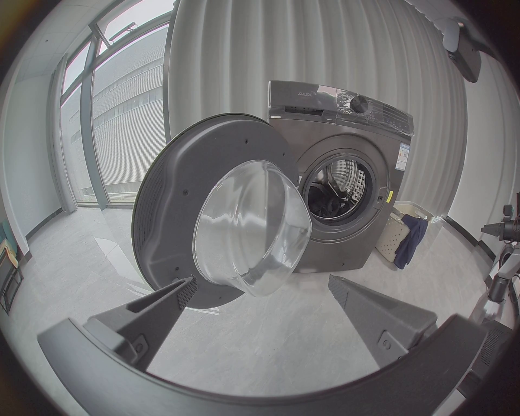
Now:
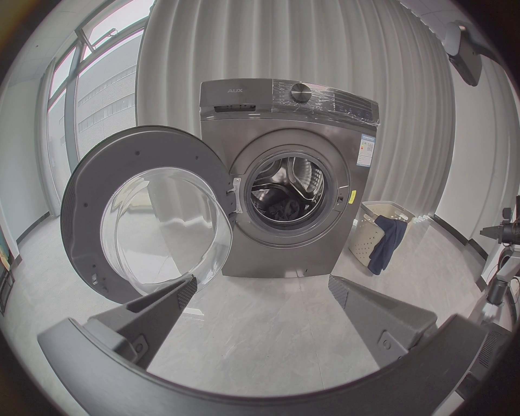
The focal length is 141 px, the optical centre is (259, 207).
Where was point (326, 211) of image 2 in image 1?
[368, 209]
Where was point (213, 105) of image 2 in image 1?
[282, 105]
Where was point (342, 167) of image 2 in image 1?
[384, 170]
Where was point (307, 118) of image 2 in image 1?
[362, 126]
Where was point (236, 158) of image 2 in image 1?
[300, 157]
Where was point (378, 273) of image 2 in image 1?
[402, 267]
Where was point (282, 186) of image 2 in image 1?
[320, 185]
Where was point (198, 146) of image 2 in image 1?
[285, 144]
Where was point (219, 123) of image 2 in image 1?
[287, 123]
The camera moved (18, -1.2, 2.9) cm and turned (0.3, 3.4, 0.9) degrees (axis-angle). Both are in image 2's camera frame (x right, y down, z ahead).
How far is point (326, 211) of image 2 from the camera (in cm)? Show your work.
Match in image 1: (368, 209)
Lens distortion: too large to triangulate
Depth ≈ 51.4 cm
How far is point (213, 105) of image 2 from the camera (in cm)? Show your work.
Match in image 1: (282, 105)
Lens distortion: too large to triangulate
Depth ≈ 33.5 cm
